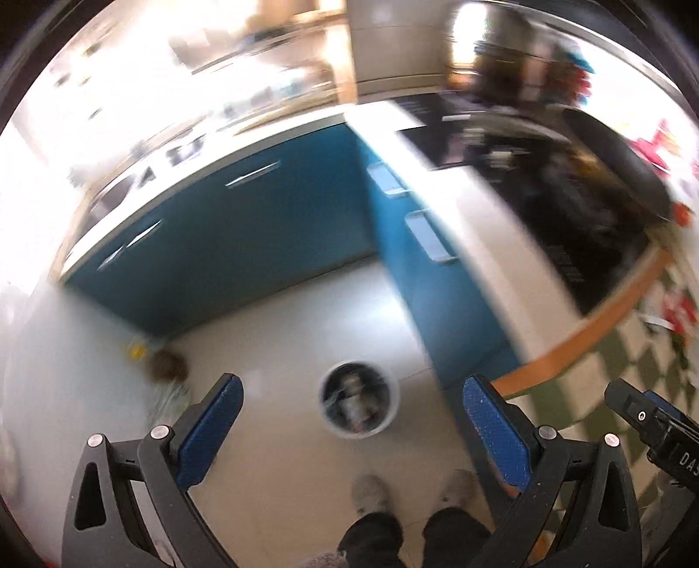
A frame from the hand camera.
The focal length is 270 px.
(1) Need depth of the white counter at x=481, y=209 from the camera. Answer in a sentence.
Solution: It's 0.371 m away.
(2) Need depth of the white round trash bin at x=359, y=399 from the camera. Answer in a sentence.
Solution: It's 0.832 m away.
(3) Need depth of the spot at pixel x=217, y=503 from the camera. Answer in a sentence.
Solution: It's 0.797 m away.
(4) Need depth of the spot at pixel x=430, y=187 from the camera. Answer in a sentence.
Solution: It's 0.418 m away.
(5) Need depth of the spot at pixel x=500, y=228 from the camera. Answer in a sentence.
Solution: It's 0.351 m away.
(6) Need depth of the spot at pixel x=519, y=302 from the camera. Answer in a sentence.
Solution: It's 0.299 m away.
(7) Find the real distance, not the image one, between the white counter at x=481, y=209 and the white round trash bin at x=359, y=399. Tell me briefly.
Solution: Looks like 0.677 m.
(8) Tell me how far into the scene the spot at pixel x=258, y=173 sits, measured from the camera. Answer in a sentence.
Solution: That's 0.687 m.
